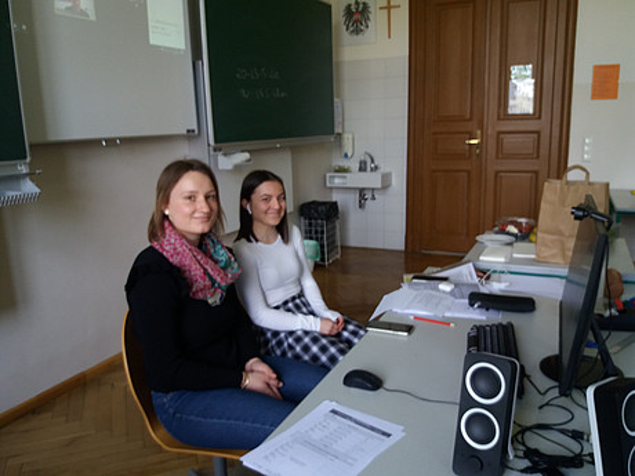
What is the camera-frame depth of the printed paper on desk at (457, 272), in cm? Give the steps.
Opposite edges: (436, 275), (473, 263)
True span across the line of sight ≈ 15.5 cm
Apparent span = √((473 - 436)² + (275 - 263)²) = 39 px
Focal length ≈ 530 px
Distance = focal length · true span / apparent span = 530 · 15.5 / 39 = 210.6 cm
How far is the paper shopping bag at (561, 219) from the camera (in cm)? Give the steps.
Opposite edges: (568, 166), (568, 264)
True span across the line of sight ≈ 39.2 cm
Apparent span = 264 - 166 = 98 px
Distance = focal length · true span / apparent span = 530 · 39.2 / 98 = 212.0 cm
